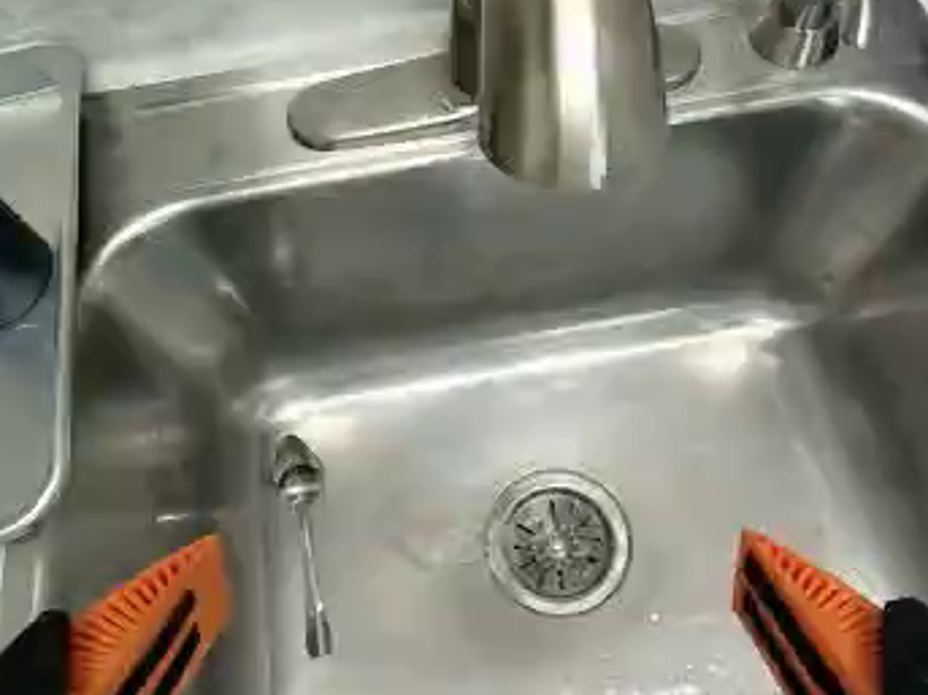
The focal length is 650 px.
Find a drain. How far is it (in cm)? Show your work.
Location: (561, 534)
Edges: (558, 471), (558, 615)
Size in the image = 615 - 471 = 144 px
Real size: about 10.3 cm
Distance = focal length * real size / size in the image = 650 * 10.3 / 144 = 46.5 cm
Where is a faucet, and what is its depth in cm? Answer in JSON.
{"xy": [553, 36], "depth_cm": 15.8}
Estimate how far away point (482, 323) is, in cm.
51.1
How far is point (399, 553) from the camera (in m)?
0.479
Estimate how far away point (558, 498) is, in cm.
48.5
